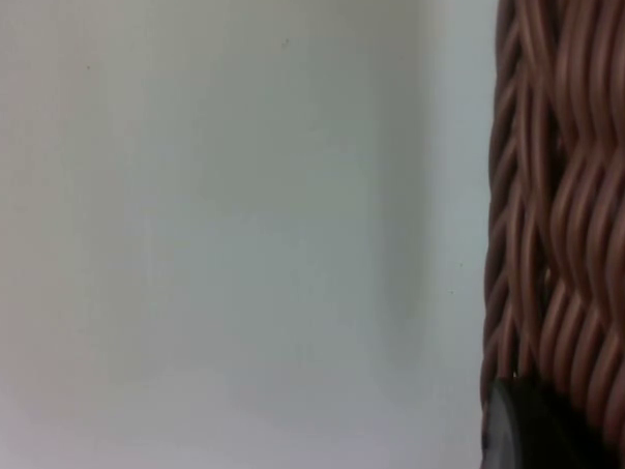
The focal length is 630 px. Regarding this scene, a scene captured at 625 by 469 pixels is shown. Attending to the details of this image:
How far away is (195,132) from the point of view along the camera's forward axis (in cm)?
25.8

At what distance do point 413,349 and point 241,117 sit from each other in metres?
0.153

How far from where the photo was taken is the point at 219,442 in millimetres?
288

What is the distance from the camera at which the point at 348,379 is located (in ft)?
1.040

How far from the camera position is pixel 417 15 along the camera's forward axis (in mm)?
299

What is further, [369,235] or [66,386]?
[369,235]

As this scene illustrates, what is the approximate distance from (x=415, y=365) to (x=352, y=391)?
0.130 feet

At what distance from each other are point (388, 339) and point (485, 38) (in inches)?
6.27

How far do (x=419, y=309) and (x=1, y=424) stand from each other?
19.9cm

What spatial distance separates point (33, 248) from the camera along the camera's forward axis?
23.6 cm

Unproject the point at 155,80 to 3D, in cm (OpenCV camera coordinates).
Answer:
(-6.1, -6.0, 24.8)

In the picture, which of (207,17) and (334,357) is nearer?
(207,17)

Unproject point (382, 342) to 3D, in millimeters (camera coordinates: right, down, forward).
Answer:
(36, 55, 323)

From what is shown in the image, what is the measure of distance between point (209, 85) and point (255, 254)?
0.074 m

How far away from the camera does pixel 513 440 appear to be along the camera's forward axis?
0.116 m

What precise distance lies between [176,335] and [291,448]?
0.284 feet

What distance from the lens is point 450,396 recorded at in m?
0.352

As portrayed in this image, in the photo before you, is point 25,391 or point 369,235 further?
point 369,235

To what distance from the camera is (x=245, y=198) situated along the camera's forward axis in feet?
0.897

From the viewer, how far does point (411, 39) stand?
300mm

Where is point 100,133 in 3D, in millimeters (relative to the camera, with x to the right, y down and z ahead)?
(-80, -38, 241)
